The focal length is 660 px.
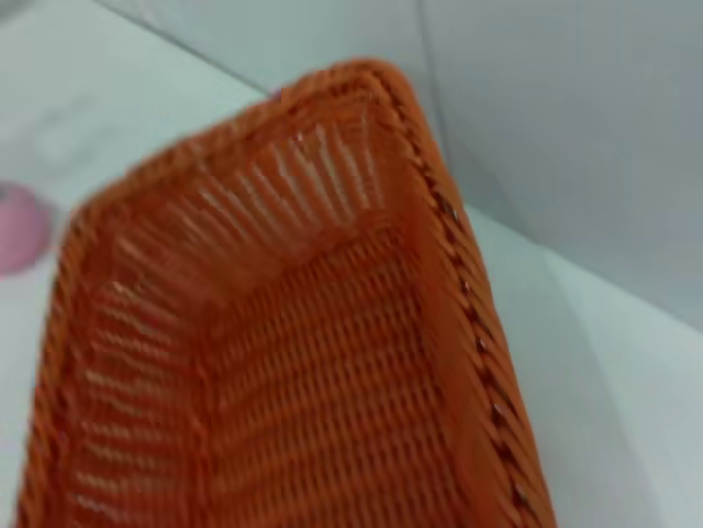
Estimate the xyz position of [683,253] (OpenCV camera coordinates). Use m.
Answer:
(0.148, -0.005, 0.306)

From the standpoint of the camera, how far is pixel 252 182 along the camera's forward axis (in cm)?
38.8

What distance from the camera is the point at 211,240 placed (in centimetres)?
41.2

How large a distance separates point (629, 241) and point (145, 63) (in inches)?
18.29

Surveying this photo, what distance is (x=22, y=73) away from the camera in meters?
0.66

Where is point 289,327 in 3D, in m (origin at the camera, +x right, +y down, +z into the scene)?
(-0.042, 0.037, 0.402)

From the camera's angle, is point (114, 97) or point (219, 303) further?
point (114, 97)

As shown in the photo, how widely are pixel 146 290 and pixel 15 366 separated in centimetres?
12.2

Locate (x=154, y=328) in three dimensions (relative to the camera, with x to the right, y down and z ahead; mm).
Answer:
(-122, 37, 399)

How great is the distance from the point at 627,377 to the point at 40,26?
673 mm

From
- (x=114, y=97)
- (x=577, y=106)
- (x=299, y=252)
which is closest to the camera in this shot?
(x=577, y=106)

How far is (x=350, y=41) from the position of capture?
15.06 inches

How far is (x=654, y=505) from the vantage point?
0.30 metres

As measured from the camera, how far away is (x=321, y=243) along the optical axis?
423 mm

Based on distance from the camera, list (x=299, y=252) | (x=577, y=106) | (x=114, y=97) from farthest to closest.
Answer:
(x=114, y=97) > (x=299, y=252) > (x=577, y=106)

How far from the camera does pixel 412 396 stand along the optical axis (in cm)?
34.9

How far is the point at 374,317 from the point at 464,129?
0.385ft

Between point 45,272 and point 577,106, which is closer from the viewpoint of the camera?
point 577,106

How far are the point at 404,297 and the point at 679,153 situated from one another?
0.17 m

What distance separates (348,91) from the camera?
353 millimetres

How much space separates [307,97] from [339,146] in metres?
0.04

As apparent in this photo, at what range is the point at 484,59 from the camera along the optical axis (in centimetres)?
30.6

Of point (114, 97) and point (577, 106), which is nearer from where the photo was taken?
point (577, 106)
